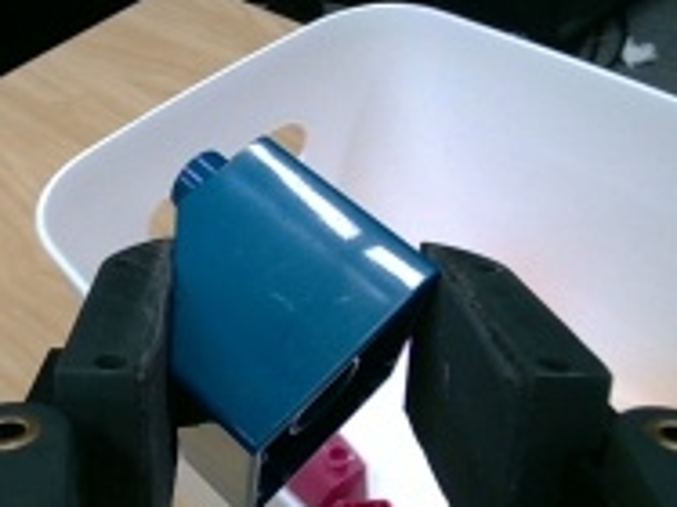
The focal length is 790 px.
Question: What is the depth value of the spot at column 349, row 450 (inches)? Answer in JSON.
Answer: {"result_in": 11.8}

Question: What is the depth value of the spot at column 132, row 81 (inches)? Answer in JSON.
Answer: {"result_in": 22.2}

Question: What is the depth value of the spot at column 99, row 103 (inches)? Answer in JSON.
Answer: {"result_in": 21.5}

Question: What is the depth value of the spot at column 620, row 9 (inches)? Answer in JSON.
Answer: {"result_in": 71.8}

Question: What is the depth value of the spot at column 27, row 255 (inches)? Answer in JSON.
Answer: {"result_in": 17.4}

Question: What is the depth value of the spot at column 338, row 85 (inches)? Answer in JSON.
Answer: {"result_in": 13.2}

